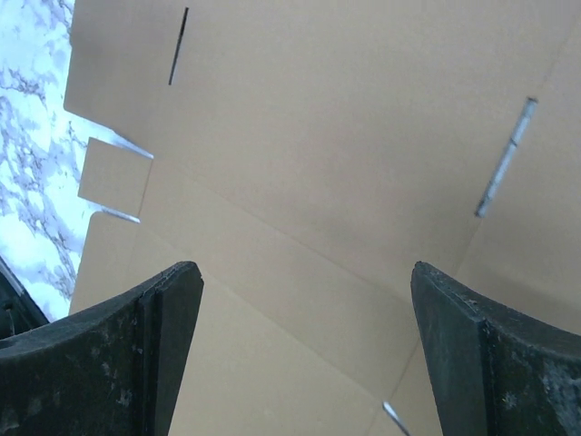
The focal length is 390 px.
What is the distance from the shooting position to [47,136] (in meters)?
0.453

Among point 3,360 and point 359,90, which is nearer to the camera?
point 3,360

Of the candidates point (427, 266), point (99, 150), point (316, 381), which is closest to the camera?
point (427, 266)

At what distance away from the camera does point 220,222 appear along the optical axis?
296 mm

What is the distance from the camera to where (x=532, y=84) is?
0.576 ft

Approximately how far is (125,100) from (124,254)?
0.139 metres

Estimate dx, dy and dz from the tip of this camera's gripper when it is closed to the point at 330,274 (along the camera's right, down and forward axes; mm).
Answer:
(20, 15, 93)

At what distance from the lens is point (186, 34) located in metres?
0.313

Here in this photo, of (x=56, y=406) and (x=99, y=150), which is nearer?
(x=56, y=406)

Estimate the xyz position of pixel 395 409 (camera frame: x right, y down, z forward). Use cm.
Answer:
(6.0, 10.9, 21.8)

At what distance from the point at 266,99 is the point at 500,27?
14.6 centimetres

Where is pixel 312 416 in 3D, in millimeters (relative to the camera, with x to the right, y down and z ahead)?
(15, 128, 252)

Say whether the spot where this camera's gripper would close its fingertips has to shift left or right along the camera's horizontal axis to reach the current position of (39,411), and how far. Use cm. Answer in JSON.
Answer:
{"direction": "left", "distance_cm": 4.7}

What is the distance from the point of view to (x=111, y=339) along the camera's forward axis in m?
0.088

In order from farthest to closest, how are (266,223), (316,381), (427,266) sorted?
1. (266,223)
2. (316,381)
3. (427,266)

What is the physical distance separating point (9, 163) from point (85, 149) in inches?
7.10

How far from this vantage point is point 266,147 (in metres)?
0.269

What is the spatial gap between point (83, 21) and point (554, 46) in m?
0.417

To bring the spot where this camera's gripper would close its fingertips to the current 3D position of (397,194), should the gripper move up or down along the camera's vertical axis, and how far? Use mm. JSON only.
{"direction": "up", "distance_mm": 33}

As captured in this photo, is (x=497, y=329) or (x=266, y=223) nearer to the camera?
(x=497, y=329)

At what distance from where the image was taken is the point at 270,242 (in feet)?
0.879

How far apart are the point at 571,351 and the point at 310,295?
19.4cm

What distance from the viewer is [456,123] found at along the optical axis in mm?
196

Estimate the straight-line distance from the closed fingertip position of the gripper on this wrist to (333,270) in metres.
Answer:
0.094

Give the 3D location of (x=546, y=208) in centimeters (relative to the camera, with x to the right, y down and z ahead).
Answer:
(11.9, -0.4, 17.3)

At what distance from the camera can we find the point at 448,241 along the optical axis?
0.199m

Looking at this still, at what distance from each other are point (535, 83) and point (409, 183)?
7.5 centimetres
